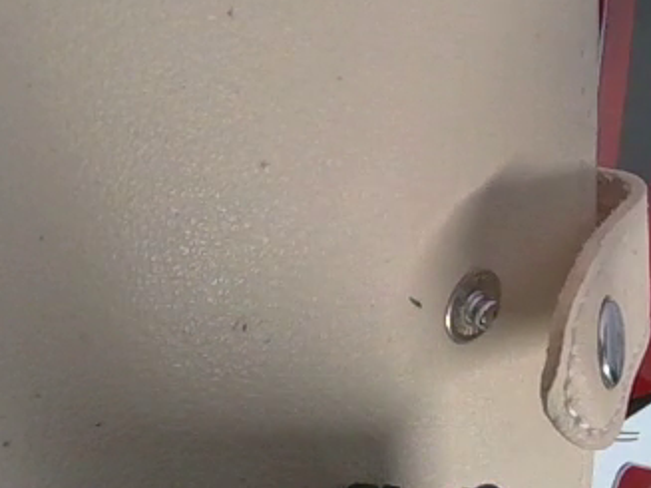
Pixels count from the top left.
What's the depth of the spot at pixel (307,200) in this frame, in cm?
About 7.8 cm from the camera.
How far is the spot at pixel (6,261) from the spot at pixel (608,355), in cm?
They're about 6.1 cm apart.
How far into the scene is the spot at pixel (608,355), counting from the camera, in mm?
Close to 92 mm.
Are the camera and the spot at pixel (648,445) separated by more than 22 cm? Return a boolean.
false
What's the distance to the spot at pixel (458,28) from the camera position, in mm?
The camera is 84 mm from the spot at pixel (458,28).
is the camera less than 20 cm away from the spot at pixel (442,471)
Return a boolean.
true
